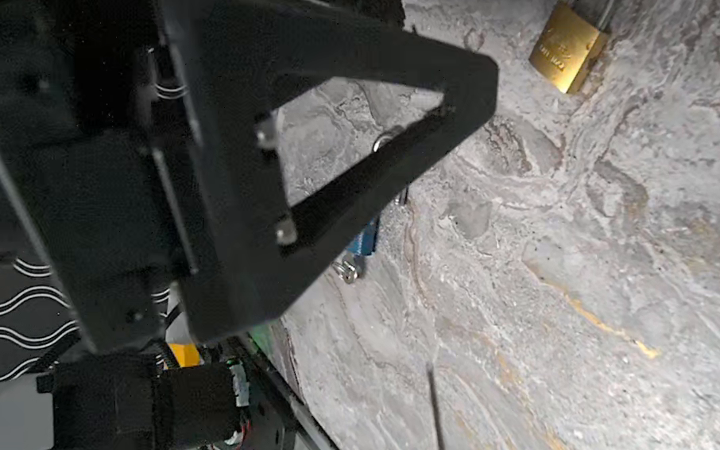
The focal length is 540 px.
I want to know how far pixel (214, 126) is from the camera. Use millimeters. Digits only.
102
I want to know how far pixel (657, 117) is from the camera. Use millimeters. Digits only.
166
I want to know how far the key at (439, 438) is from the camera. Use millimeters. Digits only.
266
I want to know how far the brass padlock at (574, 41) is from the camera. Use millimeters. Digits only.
185
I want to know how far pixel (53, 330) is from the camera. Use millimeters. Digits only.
708
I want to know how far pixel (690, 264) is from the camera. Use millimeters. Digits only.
156
